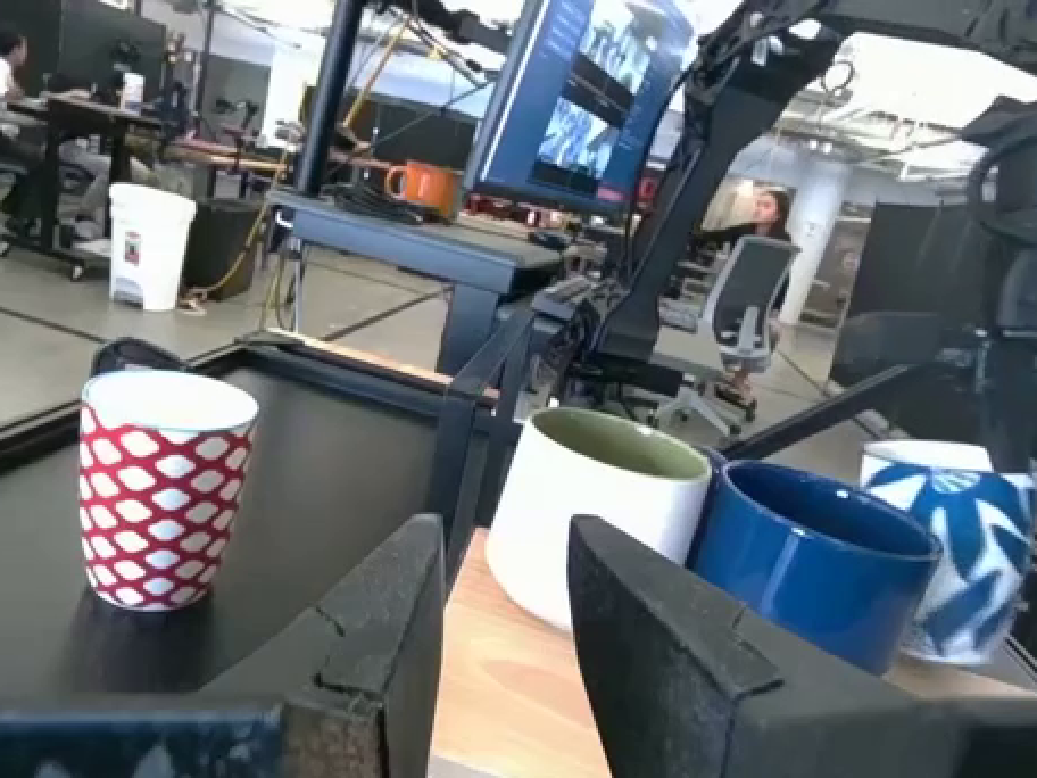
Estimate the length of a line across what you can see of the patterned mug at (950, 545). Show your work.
Physical size ≈ 11.6 cm
Endpoints: (950, 442), (950, 663)
Apparent size = 663 - 442 = 221 px
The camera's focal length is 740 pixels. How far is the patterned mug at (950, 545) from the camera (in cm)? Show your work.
Depth = focal length × physical size / apparent size = 740 × 11.6 / 221 = 38.8 cm
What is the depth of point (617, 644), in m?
0.084
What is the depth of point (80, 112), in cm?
399.5
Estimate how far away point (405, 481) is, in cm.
63.1
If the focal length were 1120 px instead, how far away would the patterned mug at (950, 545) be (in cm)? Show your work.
Depth = focal length × physical size / apparent size = 1120 × 11.6 / 221 = 58.8 cm
